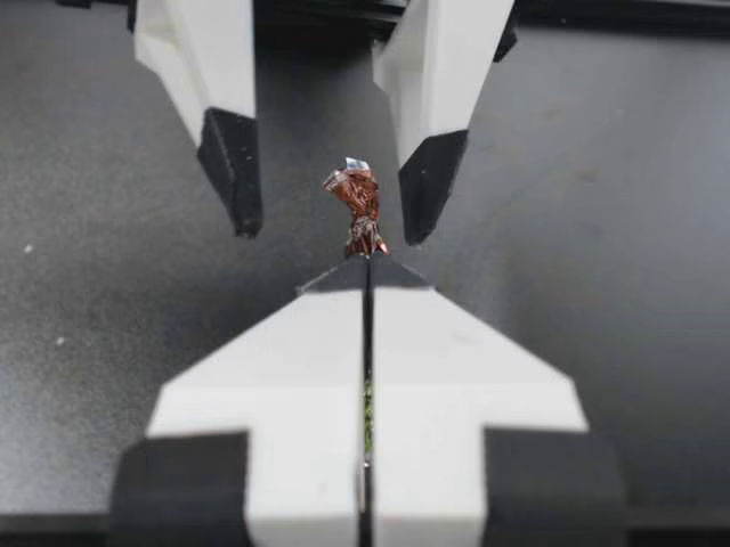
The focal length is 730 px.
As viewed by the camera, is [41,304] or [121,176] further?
[121,176]

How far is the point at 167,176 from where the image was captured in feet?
1.36

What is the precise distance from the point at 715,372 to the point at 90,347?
0.32 metres

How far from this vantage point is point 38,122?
0.42 metres

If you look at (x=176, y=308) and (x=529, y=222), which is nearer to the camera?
(x=176, y=308)

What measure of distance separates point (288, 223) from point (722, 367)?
245 millimetres

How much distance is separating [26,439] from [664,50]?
1.596ft

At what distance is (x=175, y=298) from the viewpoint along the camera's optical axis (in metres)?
0.37

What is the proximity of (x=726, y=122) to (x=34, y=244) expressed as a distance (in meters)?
0.44

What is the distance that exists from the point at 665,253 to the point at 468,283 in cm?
12.2

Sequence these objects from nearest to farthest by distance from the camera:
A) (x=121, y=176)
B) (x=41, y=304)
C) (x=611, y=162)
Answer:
(x=41, y=304) → (x=121, y=176) → (x=611, y=162)

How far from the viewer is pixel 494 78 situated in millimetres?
490

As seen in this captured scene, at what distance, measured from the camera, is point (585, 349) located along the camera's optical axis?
38.0 cm

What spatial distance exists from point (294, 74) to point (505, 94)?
13.9cm

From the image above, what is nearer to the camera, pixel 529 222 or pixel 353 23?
pixel 529 222

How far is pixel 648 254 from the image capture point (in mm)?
418

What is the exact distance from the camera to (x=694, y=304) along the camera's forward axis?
0.40m

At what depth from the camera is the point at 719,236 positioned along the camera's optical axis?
16.99 inches

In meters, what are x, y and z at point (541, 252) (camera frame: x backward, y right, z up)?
(-0.411, 0.102, 0.018)

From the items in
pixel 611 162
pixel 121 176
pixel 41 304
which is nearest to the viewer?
pixel 41 304

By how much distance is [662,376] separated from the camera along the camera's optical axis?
1.234 feet

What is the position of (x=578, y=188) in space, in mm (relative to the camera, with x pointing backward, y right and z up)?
(-440, 132, 58)

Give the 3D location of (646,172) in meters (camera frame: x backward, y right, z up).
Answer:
(-0.455, 0.178, 0.070)
